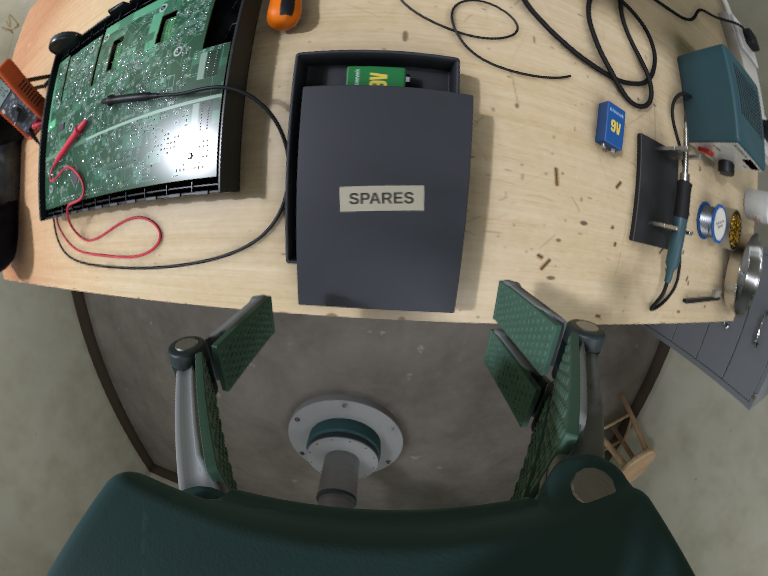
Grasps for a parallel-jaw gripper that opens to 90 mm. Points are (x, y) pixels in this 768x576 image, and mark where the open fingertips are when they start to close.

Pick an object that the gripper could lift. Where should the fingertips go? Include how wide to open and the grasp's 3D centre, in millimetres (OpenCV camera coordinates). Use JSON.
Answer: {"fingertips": [[593, 89], [617, 167]], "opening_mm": 82, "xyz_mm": [217, -155, 195]}

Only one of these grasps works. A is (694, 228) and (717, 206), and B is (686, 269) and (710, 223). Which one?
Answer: A

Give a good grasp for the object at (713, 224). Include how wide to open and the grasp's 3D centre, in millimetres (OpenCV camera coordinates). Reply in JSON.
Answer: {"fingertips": [[704, 247], [709, 193]], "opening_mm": 76, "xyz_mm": [443, -92, 211]}

